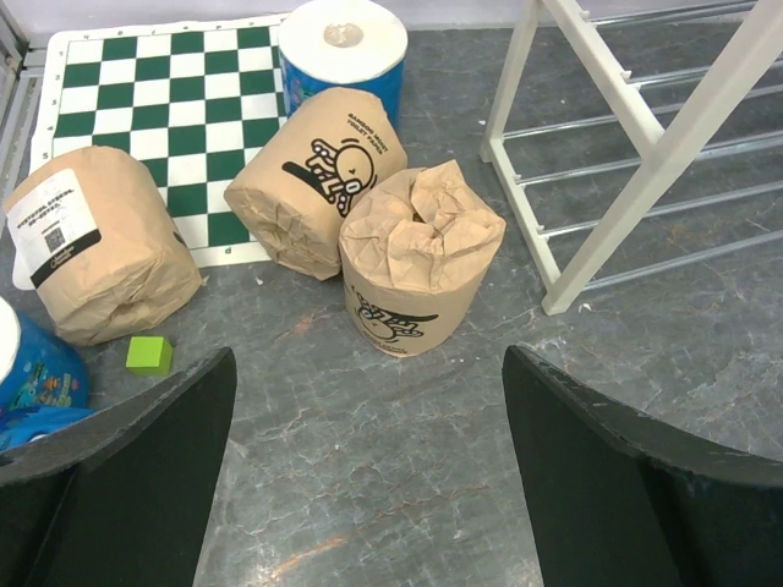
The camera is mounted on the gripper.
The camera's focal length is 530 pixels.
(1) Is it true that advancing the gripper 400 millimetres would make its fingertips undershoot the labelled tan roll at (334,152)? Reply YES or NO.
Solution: NO
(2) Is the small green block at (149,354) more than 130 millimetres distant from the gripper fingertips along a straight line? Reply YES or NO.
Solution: YES
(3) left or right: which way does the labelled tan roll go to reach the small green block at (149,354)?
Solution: Left
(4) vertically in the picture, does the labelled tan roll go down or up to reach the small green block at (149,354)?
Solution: Down
